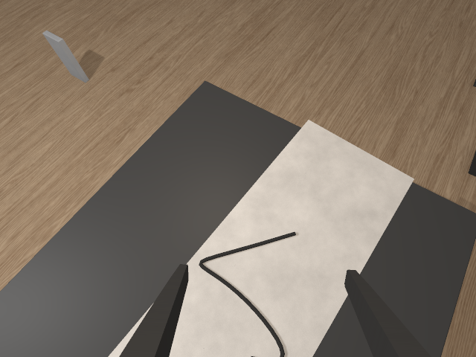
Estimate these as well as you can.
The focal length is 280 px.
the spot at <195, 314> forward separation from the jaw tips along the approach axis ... 19.8 cm
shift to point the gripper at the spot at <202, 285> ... left: 6.9 cm / down: 20.8 cm
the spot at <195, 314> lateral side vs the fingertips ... left
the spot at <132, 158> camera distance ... 50.4 cm
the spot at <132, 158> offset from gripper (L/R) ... left: 21.2 cm
